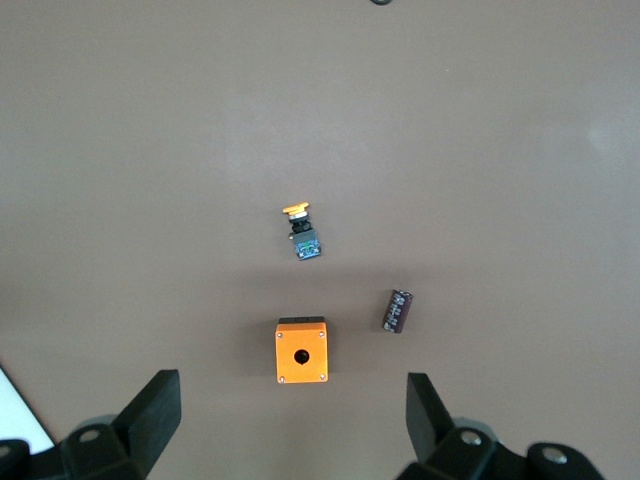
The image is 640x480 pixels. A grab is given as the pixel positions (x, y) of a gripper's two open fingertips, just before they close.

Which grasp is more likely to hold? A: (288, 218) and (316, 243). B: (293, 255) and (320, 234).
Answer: B

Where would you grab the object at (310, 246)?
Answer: [[284, 236], [320, 225]]

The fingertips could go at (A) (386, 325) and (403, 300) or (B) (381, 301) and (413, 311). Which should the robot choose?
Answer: B

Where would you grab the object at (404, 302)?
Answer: [[381, 304], [410, 313]]

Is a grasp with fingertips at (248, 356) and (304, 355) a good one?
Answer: No

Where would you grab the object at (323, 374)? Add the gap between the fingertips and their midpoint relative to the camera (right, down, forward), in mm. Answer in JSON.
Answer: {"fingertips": [[271, 349], [332, 346]], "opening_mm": 90, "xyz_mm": [-31, 158, 573]}

